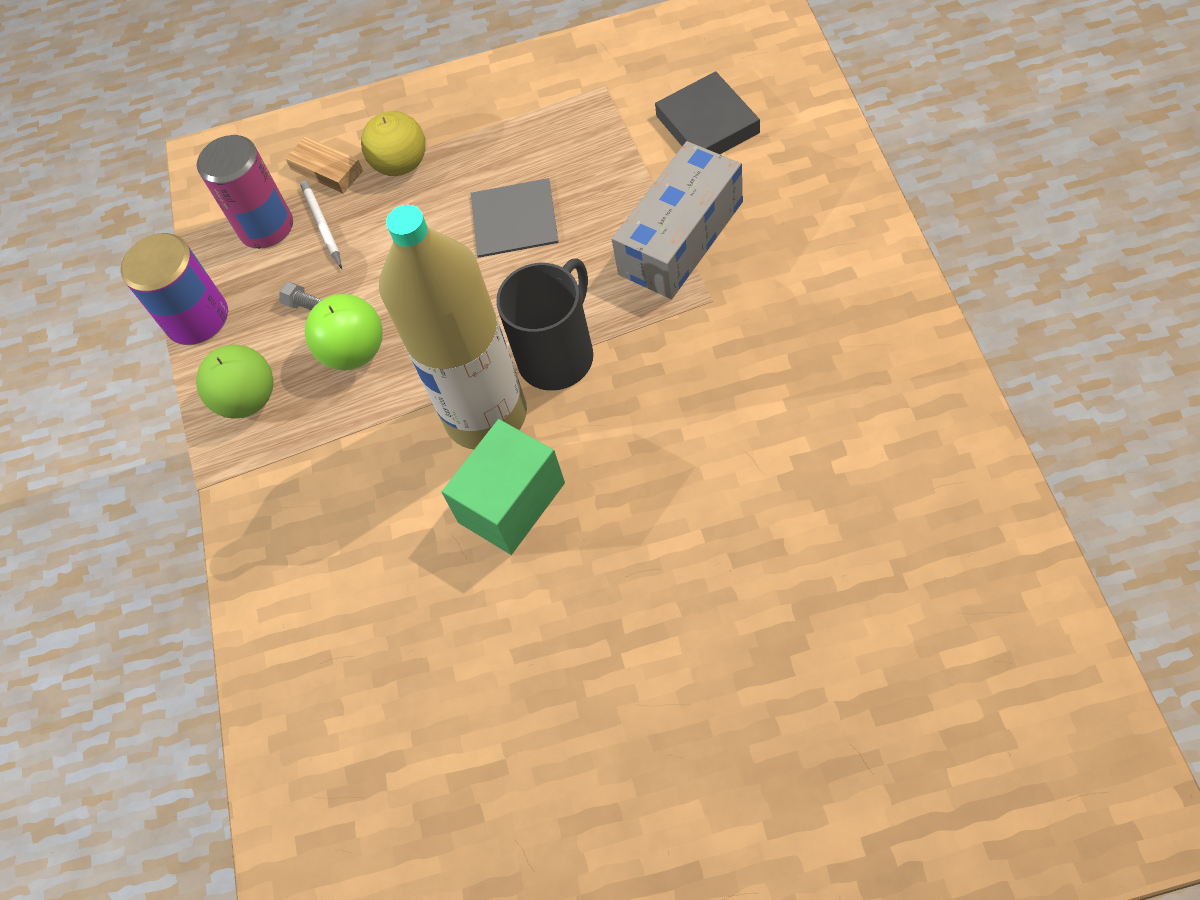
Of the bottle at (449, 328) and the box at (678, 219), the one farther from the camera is the box.
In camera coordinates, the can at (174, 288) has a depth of 1.23 metres.
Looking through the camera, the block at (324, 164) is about 1.39 metres away.
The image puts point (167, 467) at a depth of 2.23 metres.
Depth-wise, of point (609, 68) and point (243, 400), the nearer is point (243, 400).
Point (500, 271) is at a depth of 1.31 metres.
